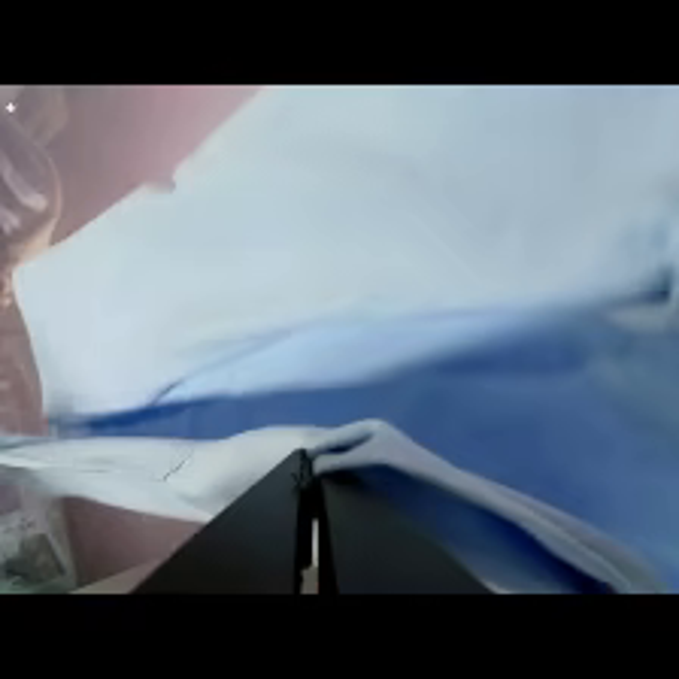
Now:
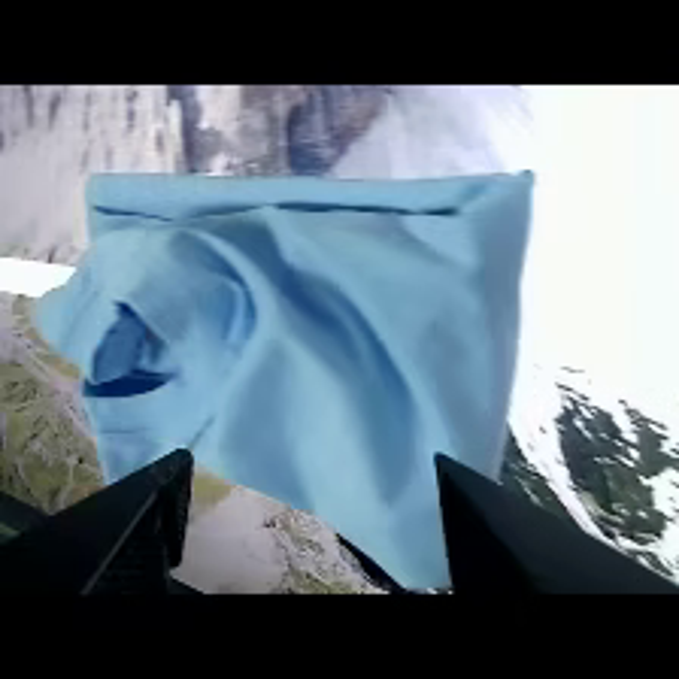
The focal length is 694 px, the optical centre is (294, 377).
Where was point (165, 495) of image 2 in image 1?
on the gripper
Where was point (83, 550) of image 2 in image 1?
on the gripper
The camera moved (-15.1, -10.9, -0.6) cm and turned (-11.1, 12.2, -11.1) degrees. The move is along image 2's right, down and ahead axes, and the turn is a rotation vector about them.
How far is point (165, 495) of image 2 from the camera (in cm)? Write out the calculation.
Same point in image 1: it moves with the camera, so can't triangulate
Depth by eye ≈ 14.4 cm
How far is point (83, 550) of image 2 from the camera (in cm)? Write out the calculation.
Same point in image 1: it moves with the camera, so can't triangulate
Depth by eye ≈ 11.1 cm
